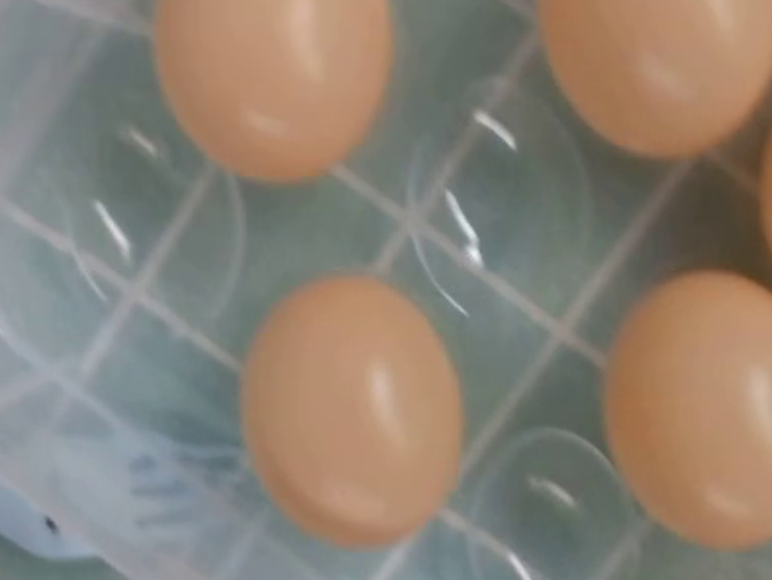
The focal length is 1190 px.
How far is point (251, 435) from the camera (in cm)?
22.6
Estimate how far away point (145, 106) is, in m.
0.248
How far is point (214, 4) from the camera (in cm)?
20.5
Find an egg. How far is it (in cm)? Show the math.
Pixel: (273, 22)
Endpoints: (155, 53), (392, 53)
Size in the image = 392 - 155 = 237 px
Actual size ≈ 4.2 cm
Distance = focal length · actual size / size in the image = 1190 · 4.2 / 237 = 21.1 cm
